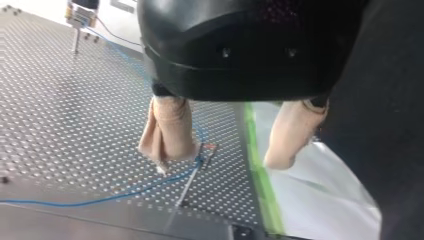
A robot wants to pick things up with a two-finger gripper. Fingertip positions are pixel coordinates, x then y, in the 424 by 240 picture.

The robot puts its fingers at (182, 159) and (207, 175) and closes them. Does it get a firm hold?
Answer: Yes

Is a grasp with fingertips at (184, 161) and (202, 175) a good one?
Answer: Yes

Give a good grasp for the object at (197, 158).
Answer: [[186, 163], [202, 173]]

